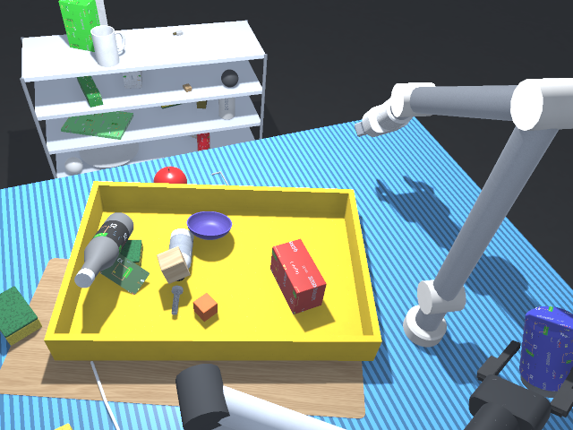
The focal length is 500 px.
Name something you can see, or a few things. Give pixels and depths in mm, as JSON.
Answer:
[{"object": "bolt", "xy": [175, 301], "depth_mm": 1016}, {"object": "cube", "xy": [173, 264], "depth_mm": 988}, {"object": "card", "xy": [126, 274], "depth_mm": 1042}, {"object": "box", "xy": [297, 276], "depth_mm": 1006}]

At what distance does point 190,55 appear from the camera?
5.951 ft

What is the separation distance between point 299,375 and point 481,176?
209.6cm

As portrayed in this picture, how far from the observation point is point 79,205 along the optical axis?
47.01 inches

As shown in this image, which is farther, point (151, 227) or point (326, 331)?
point (151, 227)

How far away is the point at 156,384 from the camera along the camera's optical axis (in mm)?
917

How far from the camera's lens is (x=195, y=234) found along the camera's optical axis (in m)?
1.086

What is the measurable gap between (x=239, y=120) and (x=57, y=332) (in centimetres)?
134.3

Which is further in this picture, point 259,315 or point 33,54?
point 33,54

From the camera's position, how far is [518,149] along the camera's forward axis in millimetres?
662

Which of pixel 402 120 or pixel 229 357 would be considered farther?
pixel 402 120

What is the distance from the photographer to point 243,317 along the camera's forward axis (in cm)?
102.3

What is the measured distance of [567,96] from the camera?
1.961 feet

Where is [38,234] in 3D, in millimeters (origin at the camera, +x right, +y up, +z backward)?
(-552, -43, -1127)

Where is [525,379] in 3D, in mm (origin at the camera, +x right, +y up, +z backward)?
(416, -286, -879)

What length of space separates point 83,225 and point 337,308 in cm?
56.0

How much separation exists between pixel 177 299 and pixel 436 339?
0.521 meters

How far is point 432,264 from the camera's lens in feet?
3.815
